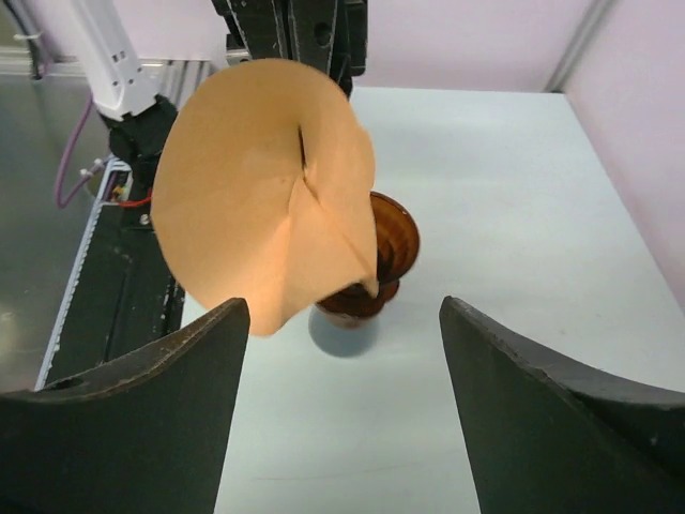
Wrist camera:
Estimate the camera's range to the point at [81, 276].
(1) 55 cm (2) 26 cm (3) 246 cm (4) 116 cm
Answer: (1) 55 cm
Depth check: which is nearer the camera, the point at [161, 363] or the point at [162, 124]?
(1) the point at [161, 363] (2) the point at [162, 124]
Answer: (1) the point at [161, 363]
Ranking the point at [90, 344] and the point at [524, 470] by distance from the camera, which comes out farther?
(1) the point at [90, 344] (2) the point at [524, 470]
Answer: (1) the point at [90, 344]
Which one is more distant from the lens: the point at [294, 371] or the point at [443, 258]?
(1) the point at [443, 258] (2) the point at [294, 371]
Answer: (1) the point at [443, 258]
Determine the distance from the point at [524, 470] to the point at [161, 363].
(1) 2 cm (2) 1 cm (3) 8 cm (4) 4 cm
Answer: (3) 8 cm
